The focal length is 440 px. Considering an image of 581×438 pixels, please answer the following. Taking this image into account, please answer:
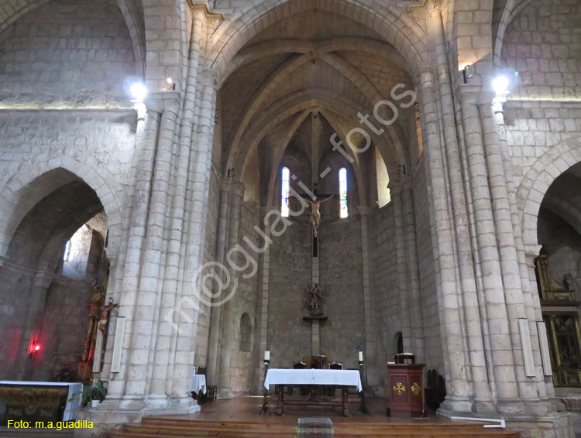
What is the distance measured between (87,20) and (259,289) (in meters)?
10.8

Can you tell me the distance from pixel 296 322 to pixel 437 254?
9.77m

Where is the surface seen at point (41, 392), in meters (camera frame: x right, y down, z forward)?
(-4.90, 3.42, 8.59)

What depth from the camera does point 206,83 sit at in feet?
34.8

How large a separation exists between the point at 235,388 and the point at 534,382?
390 inches

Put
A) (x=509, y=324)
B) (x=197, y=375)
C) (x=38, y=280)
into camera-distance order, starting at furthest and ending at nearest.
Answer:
(x=38, y=280), (x=197, y=375), (x=509, y=324)

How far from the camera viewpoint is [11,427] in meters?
8.38

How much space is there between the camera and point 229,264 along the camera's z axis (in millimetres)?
15305

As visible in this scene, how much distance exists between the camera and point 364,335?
1697 cm

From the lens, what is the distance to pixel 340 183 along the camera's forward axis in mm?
19984

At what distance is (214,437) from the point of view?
686 cm

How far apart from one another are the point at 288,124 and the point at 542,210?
404 inches

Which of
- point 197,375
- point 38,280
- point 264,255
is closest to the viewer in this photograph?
point 197,375

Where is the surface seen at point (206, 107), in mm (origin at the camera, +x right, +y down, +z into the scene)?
(-2006, -2653, 10406)

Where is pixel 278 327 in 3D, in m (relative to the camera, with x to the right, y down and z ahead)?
(-0.48, 4.38, 17.56)

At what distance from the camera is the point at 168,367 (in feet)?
27.5

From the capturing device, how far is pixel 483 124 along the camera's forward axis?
30.9 ft

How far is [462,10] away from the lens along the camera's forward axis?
10.1 meters

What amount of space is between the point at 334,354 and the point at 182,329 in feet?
32.9

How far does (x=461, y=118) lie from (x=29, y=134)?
10.6 meters

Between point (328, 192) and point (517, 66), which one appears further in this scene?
point (328, 192)

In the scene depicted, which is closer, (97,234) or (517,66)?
(517,66)

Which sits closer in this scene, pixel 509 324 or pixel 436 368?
pixel 509 324
